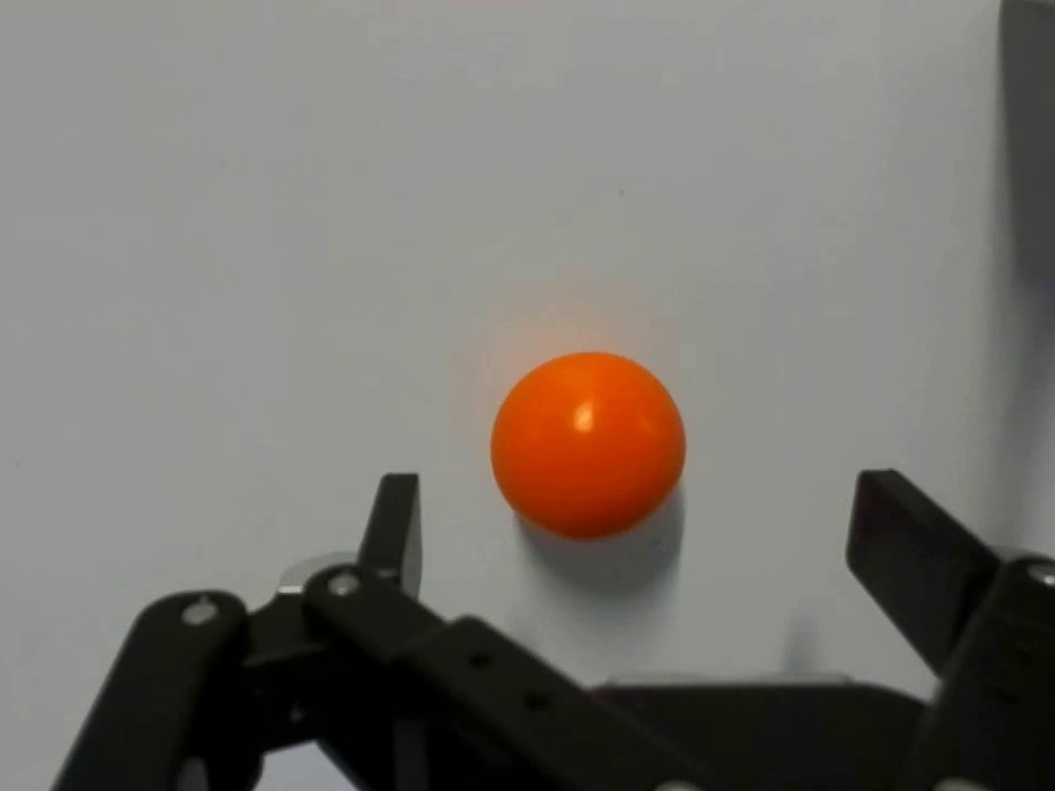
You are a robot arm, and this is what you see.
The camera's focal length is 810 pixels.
The orange ball is roughly 0.049 metres across.
